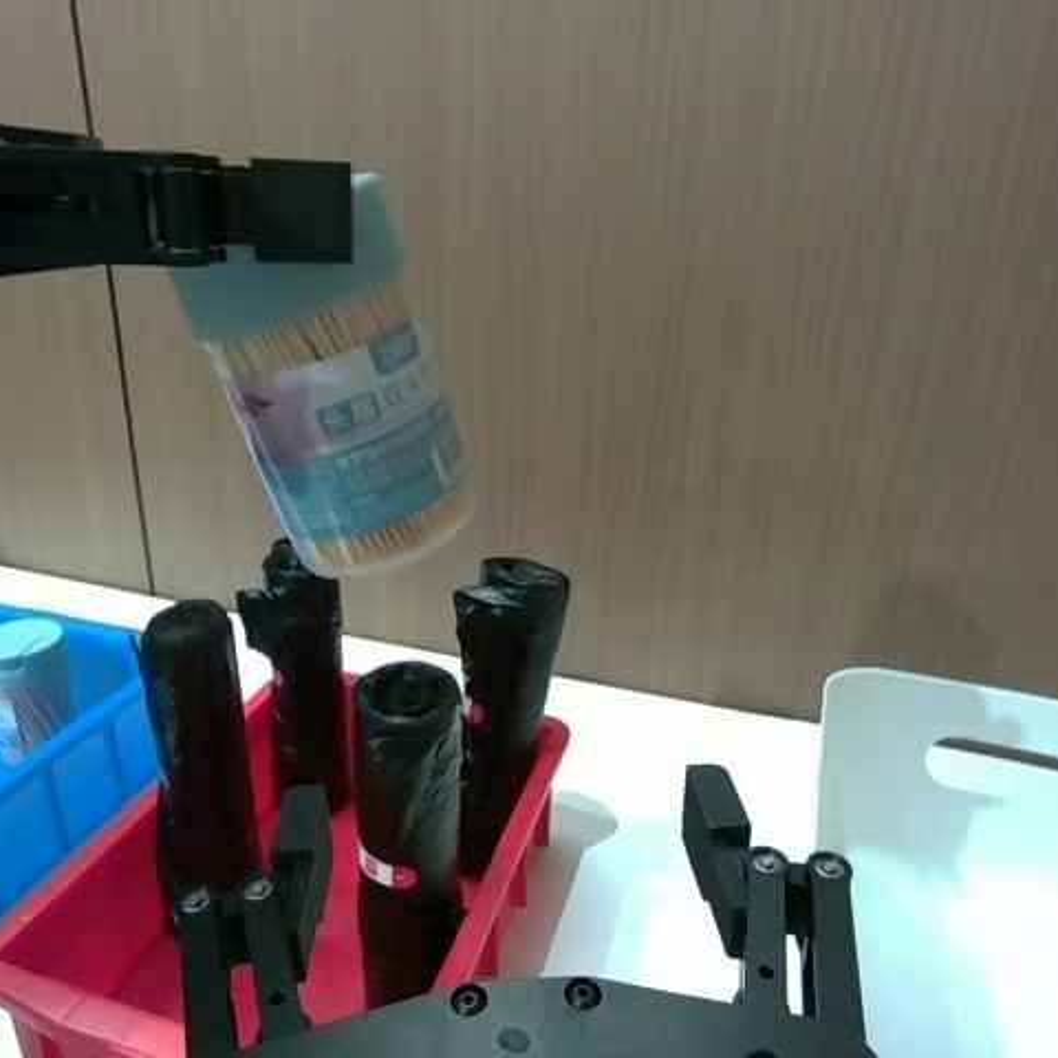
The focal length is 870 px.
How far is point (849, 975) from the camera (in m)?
0.124
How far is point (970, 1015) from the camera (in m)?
0.395
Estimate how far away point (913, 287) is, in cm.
50.0
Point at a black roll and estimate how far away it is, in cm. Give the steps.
Pixel: (406, 704)
Endpoints: (360, 834), (457, 833)
Apparent size = sqrt((457 - 360)^2 + (834 - 833)^2) = 97 px
Physical size: about 3.8 cm
Distance = focal length * physical size / apparent size = 870 * 3.8 / 97 = 34.1 cm
